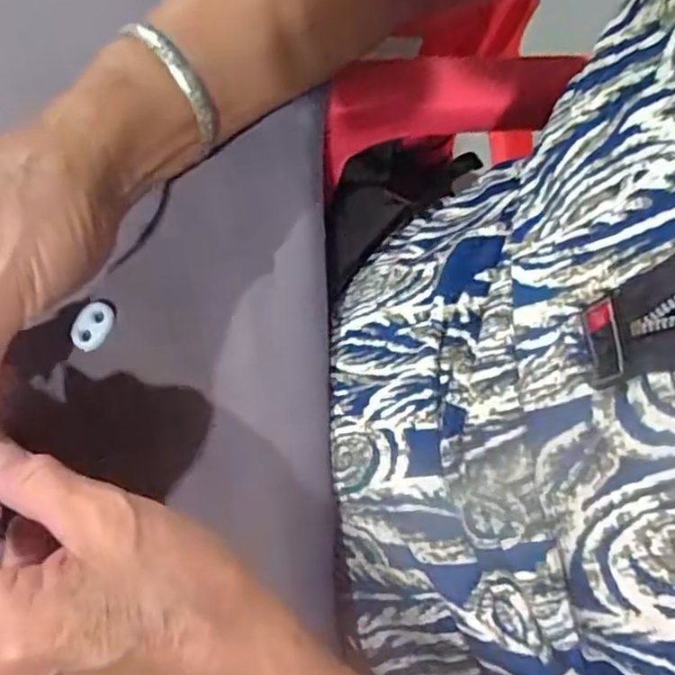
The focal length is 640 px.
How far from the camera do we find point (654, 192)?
0.705 feet

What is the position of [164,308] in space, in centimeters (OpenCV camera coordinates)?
(-8.1, -1.3, 29.6)

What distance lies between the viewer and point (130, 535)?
18.3 centimetres

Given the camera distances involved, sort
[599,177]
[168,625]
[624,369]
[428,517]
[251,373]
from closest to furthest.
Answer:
1. [168,625]
2. [624,369]
3. [599,177]
4. [428,517]
5. [251,373]

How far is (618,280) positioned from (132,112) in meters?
0.174

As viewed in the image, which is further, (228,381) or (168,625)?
(228,381)

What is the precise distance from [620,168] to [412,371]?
0.339ft

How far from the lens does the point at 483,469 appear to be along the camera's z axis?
25.2 centimetres

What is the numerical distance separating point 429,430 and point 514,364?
0.045 meters

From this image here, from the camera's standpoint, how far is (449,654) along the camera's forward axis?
0.281 meters

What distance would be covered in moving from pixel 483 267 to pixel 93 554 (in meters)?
0.190

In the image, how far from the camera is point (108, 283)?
0.289 m

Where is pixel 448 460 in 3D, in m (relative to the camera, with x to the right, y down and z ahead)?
(0.043, 0.050, 0.260)

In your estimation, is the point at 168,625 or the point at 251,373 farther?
the point at 251,373

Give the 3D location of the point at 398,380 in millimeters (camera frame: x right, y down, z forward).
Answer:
(25, 20, 288)

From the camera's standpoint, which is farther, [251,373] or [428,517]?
[251,373]

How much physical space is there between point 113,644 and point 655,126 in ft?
0.730

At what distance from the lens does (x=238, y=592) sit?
0.188 metres

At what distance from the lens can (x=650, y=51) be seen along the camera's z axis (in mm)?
242

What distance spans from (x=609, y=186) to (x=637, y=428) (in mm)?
81

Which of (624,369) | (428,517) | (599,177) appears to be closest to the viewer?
(624,369)

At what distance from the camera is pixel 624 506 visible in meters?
0.197

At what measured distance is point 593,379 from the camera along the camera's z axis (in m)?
0.216
